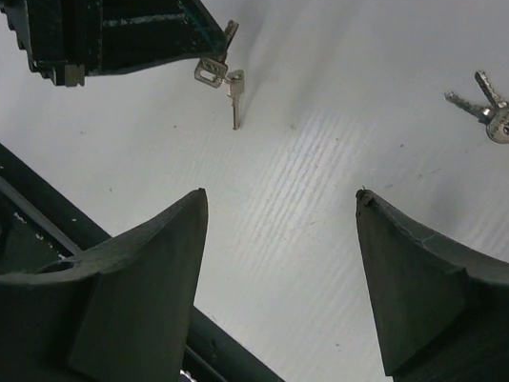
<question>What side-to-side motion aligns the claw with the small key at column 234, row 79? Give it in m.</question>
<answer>left by 0.034 meters</answer>
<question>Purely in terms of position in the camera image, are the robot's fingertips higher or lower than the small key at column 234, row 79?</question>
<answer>lower</answer>
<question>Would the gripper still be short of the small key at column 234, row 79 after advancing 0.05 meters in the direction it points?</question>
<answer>yes</answer>
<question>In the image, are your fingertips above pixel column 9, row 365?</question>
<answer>yes</answer>
